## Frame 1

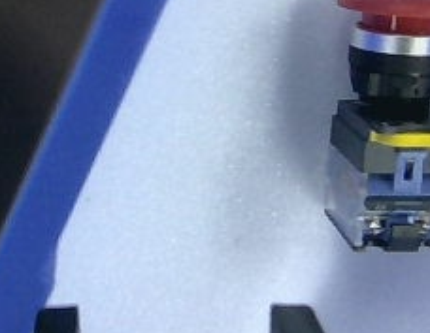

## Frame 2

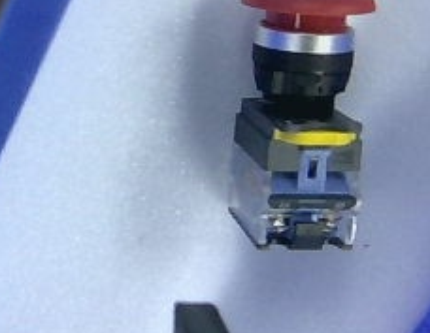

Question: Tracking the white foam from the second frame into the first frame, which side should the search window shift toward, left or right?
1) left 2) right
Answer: 2)

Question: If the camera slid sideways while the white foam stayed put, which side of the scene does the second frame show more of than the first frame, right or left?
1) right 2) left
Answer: 1)

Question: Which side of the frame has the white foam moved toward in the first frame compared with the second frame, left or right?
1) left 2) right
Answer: 2)

